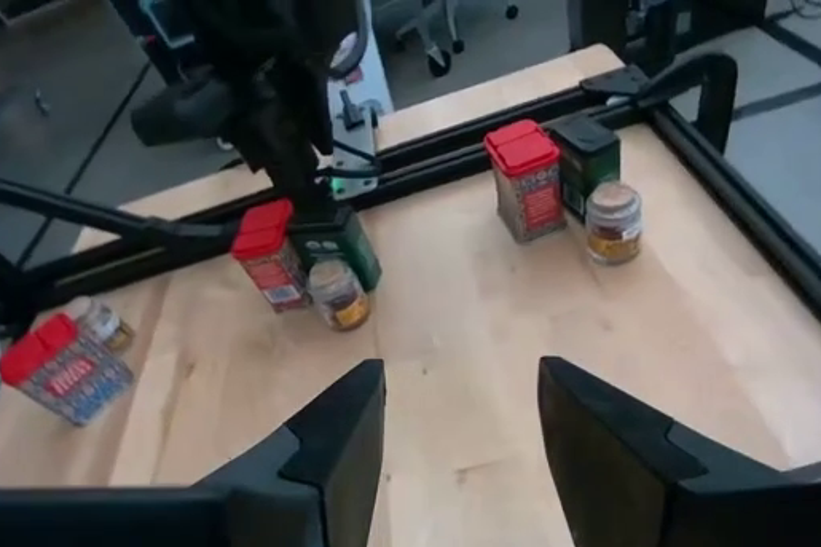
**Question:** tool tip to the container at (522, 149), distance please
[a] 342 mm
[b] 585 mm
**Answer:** [a]

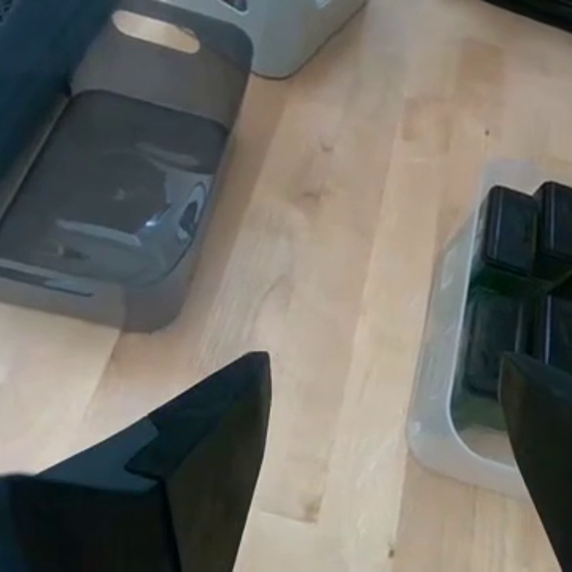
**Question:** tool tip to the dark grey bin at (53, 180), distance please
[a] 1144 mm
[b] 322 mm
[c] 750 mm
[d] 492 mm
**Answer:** [b]

